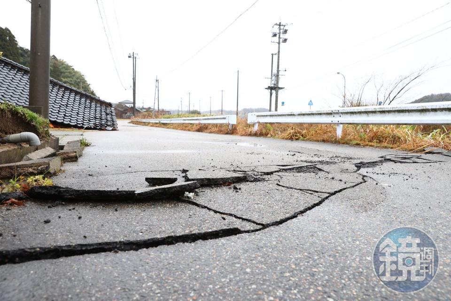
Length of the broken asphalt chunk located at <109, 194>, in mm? 1143 millimeters end to end.
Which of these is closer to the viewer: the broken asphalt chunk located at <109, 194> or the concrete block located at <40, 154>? The broken asphalt chunk.
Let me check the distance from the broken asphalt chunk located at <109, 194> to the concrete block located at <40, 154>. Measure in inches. Just about 53.3 inches.
